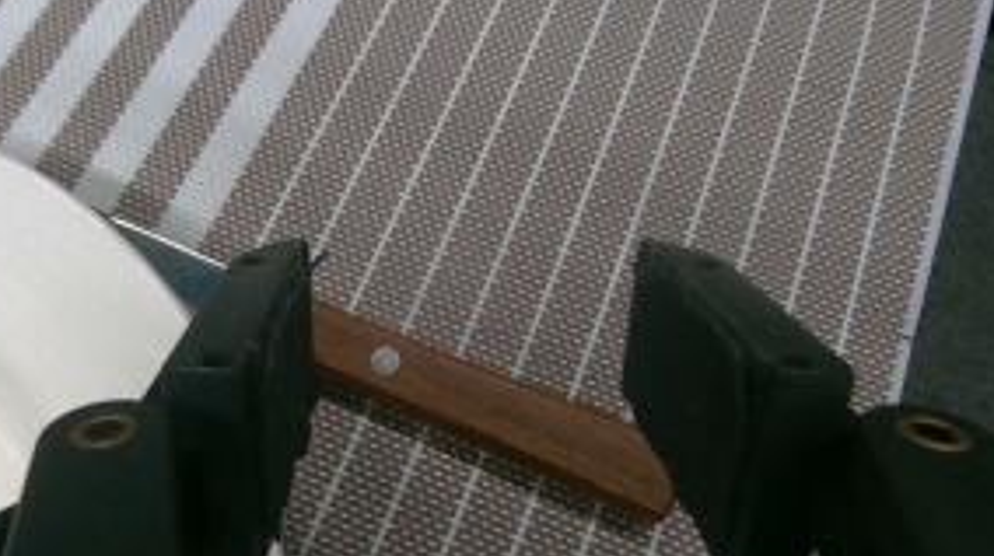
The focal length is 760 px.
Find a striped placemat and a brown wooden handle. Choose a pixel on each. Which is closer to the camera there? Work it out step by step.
Striped placemat: pixel (467, 71), depth ≈ 19.0 cm
Brown wooden handle: pixel (554, 435), depth ≈ 15.0 cm
Depths: 15.0 < 19.0
Closer: brown wooden handle
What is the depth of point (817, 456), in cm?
7.4
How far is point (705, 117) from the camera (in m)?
0.188
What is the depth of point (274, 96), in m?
0.184
